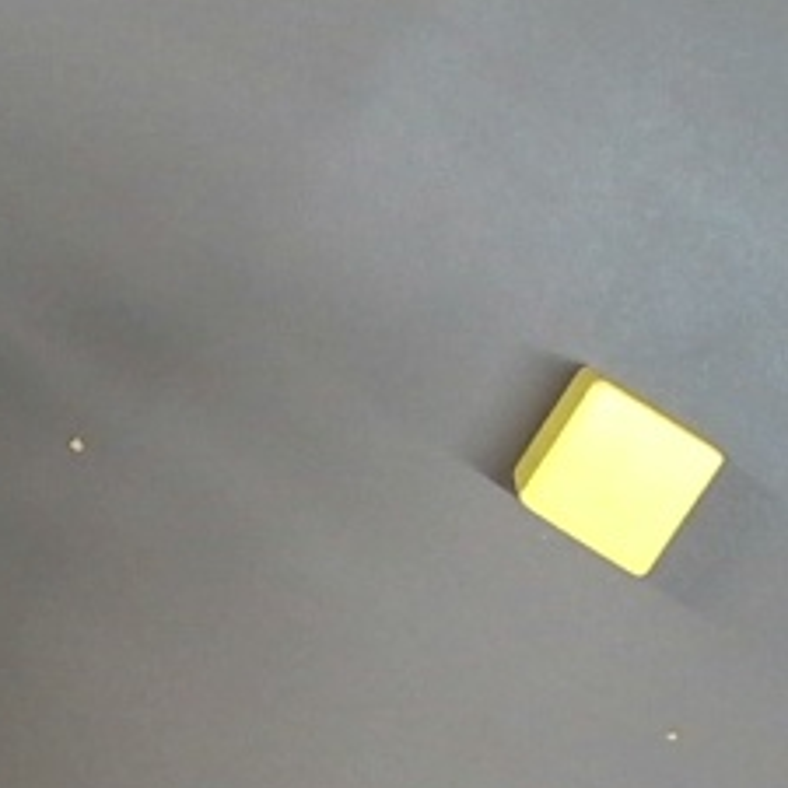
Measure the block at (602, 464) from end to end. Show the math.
Actual span ≈ 5.3 cm
Edge pixels: (545, 426), (682, 518)
Apparent span = √((682 − 545)² + (518 − 426)²) = 165 px
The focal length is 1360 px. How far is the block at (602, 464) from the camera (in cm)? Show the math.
Depth = focal length × actual span / apparent span = 1360 × 5.3 / 165 = 43.7 cm
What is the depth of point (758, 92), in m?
0.463
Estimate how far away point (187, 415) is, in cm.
50.5
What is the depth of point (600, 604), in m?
0.491
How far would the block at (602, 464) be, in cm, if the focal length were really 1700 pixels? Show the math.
Depth = focal length × actual span / apparent span = 1700 × 5.3 / 165 = 54.6 cm
